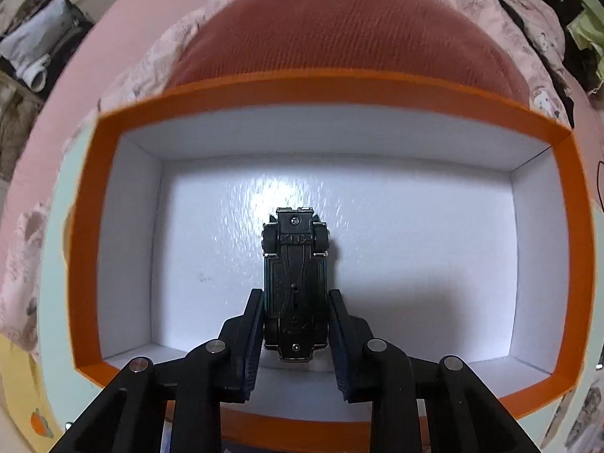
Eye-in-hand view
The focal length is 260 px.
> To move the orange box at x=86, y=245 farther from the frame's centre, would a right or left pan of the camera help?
right
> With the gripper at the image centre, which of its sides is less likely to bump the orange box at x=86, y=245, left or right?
right
